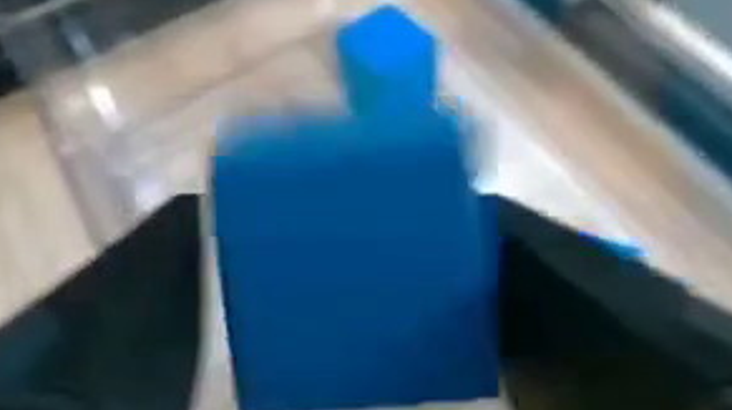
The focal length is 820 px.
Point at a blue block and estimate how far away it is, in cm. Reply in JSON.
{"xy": [360, 250], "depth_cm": 8.9}
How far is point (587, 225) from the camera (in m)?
0.291
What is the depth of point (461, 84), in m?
0.344
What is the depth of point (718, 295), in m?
0.265
